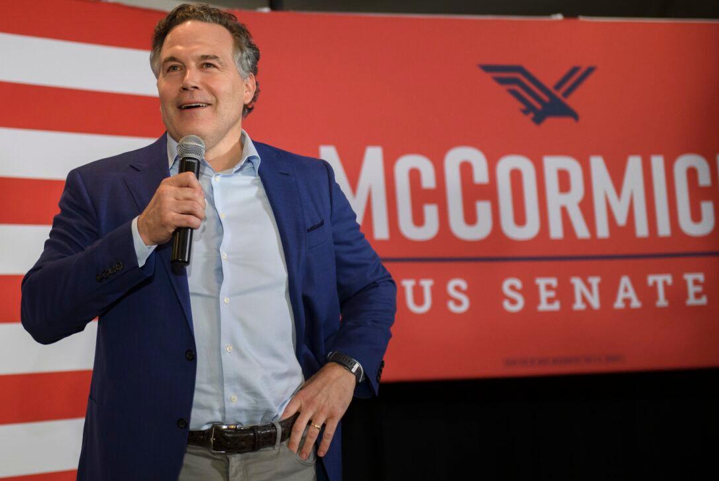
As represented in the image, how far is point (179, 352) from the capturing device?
133 cm

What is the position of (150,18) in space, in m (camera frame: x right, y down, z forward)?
(-0.79, -0.84, 2.76)

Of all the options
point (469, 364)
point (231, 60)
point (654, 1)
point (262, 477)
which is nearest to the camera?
point (262, 477)

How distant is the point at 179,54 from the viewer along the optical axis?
1561 mm

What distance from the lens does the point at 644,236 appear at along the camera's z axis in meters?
2.97

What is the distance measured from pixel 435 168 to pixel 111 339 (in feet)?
5.78

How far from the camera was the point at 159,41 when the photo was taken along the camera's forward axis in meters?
1.65

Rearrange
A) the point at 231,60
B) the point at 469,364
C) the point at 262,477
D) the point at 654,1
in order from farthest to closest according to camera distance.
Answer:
the point at 654,1 > the point at 469,364 > the point at 231,60 > the point at 262,477

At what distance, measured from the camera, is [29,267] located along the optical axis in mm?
2474

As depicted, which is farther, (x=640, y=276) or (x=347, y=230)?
(x=640, y=276)

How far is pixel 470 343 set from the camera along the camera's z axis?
2.83 metres

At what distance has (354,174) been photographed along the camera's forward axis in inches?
112

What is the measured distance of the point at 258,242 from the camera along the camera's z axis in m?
1.46

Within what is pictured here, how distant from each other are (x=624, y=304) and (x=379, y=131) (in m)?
1.19

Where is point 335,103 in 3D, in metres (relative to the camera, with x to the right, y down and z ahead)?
(-0.09, -0.53, 2.83)

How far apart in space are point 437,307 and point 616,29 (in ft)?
4.57

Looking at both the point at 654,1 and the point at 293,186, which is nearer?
the point at 293,186

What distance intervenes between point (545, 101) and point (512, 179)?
0.35 metres

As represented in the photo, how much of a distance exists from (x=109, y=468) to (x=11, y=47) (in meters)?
1.76

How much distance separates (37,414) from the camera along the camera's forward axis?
246 cm

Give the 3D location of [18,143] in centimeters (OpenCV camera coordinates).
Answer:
(-116, -33, 249)

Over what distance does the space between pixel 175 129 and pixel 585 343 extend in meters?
1.97

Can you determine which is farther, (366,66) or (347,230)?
(366,66)
